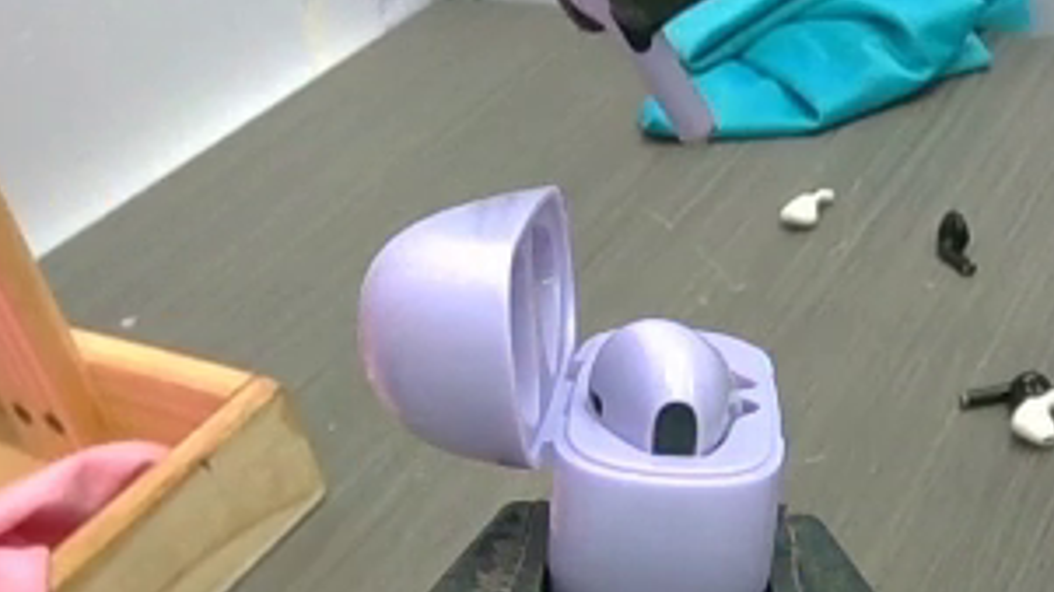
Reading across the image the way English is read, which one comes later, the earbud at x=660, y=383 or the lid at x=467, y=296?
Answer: The earbud
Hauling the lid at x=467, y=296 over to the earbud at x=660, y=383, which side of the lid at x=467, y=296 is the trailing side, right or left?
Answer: Left
